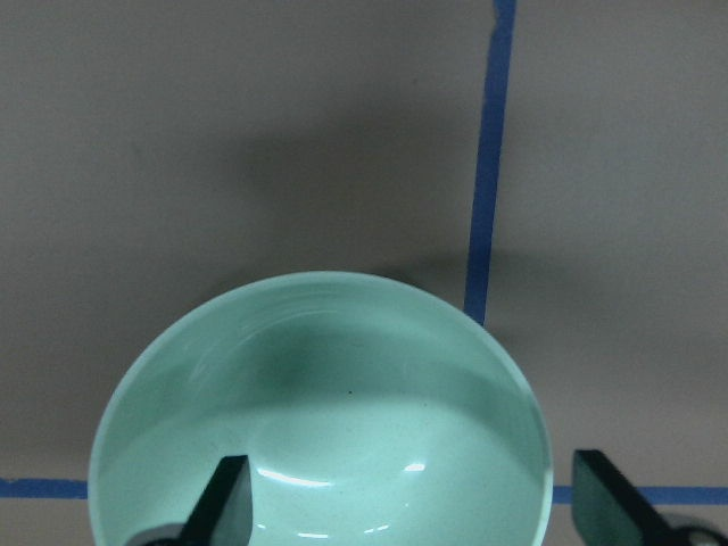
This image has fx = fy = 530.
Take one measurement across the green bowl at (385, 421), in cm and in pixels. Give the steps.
Real span: about 13.4 cm
Opposite edges: (107, 408), (538, 408)
Span in pixels = 538 - 107 = 431 px
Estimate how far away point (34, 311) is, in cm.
22.2
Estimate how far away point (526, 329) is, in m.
0.235
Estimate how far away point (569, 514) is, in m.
0.252
